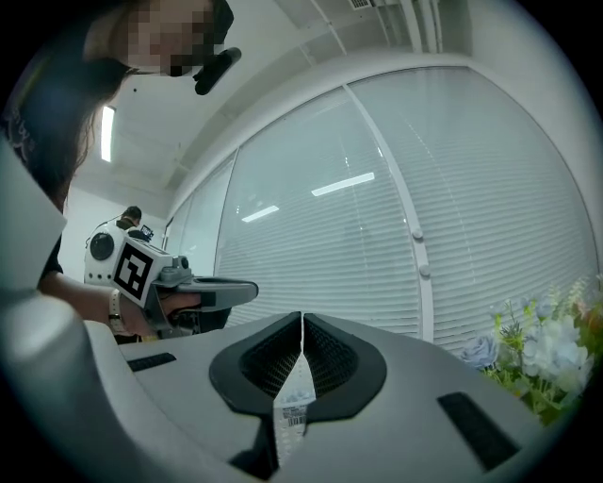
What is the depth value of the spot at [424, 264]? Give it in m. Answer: Approximately 0.327 meters.
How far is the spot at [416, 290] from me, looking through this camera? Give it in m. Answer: Approximately 0.338 meters.
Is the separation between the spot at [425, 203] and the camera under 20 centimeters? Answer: No.
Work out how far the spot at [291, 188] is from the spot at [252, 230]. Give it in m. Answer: Approximately 0.306 meters.
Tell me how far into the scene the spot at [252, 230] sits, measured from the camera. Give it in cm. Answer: Approximately 74.2 centimeters.
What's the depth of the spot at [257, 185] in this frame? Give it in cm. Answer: Approximately 83.2 centimeters.
